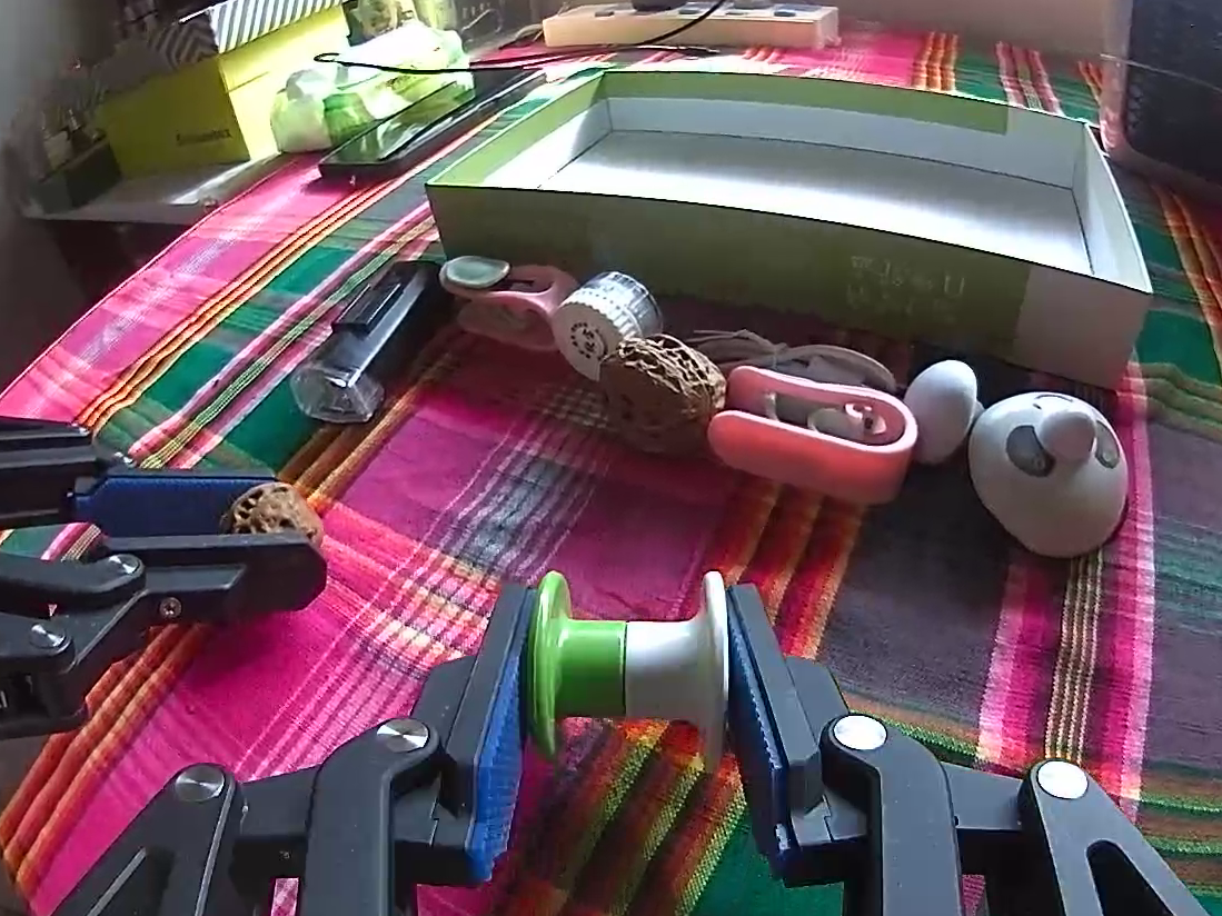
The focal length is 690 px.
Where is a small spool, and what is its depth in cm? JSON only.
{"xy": [611, 310], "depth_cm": 17.8}
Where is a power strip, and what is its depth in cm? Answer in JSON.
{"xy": [616, 25], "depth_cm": 50.6}
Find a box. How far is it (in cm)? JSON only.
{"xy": [944, 220], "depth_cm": 23.7}
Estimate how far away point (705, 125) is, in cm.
31.4
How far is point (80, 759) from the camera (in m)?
0.12
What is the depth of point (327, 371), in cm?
18.5
